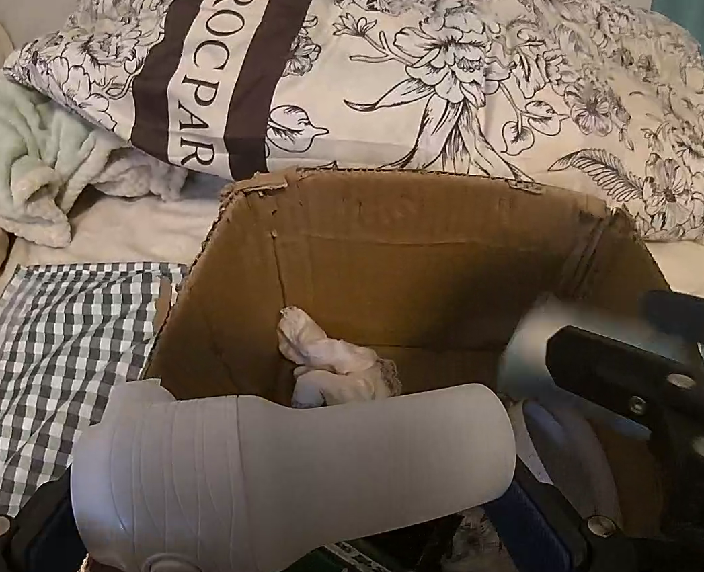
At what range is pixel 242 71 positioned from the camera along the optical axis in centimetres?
31.1

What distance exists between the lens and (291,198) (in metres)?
0.22

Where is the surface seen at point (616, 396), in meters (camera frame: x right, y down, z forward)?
(0.070, 0.027, 0.090)

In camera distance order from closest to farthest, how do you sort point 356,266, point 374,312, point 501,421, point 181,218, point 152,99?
1. point 501,421
2. point 356,266
3. point 374,312
4. point 152,99
5. point 181,218

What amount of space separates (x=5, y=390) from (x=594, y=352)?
40.3 cm

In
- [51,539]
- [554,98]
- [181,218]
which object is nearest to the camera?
[51,539]

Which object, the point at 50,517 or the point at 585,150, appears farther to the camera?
the point at 585,150

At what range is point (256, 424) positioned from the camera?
0.07m

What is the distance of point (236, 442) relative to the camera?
0.07 metres

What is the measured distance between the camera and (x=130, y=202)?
0.46 metres

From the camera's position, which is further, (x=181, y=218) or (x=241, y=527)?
(x=181, y=218)

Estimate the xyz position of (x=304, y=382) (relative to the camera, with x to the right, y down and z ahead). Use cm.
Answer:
(-2.9, 5.8, 24.6)

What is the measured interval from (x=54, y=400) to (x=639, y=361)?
359 mm

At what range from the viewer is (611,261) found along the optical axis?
0.21 m

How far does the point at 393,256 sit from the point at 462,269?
0.04 metres

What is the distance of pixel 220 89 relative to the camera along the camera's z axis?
1.025 feet

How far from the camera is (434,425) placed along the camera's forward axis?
86mm

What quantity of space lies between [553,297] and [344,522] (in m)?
0.23

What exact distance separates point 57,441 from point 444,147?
0.39 meters

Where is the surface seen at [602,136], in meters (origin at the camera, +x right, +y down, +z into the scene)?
(0.265, -0.158, 0.355)

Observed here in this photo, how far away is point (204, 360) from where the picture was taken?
0.17 meters

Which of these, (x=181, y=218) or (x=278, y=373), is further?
(x=181, y=218)

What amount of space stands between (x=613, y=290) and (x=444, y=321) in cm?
12.0
